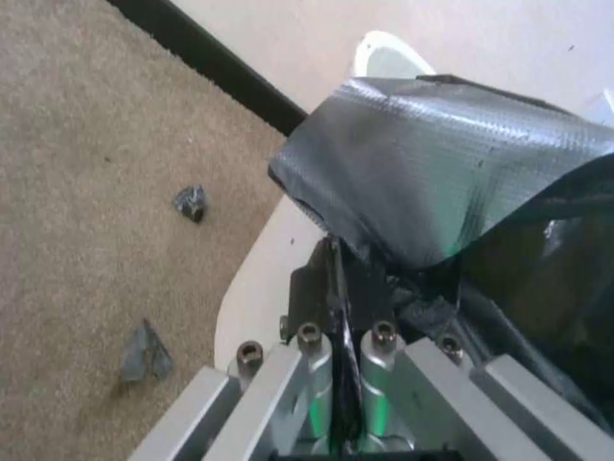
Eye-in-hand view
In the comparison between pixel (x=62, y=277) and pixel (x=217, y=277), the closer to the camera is pixel (x=62, y=277).
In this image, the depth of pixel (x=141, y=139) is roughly 39.3 centimetres.
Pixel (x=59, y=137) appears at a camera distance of 33.3 centimetres.
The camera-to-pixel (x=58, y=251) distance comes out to 29.6 centimetres.
